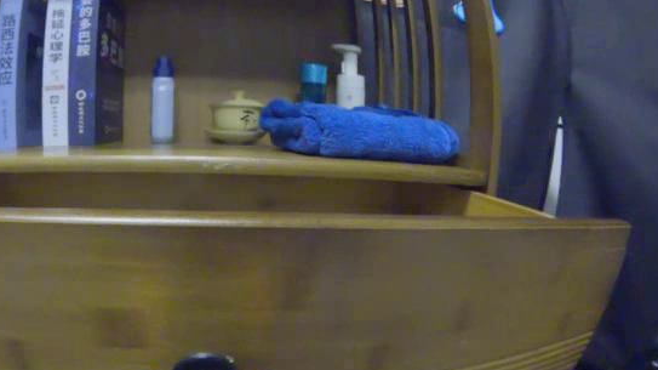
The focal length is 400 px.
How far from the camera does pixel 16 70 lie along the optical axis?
1.135ft

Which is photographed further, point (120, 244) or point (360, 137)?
point (360, 137)

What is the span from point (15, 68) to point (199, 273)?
427 millimetres

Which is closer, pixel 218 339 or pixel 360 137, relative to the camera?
pixel 218 339

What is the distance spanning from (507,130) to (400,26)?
18.71 inches

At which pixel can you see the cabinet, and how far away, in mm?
(199, 20), 594 mm

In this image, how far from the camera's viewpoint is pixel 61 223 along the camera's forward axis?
11.8cm

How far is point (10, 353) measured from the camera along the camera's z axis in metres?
0.114

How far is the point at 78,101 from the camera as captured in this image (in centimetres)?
40.2

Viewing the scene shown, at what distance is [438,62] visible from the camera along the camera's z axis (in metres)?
0.462

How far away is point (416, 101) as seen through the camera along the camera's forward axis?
1.672 ft

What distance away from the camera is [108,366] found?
5.03 inches

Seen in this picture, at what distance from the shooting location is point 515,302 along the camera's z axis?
0.660 ft

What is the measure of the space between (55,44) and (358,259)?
0.470 metres

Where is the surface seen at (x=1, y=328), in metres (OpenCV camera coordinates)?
(-0.132, 0.067, 0.112)

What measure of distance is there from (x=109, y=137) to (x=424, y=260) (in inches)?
19.11

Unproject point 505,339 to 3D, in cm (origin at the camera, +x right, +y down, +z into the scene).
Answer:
(11.4, 9.6, 20.5)
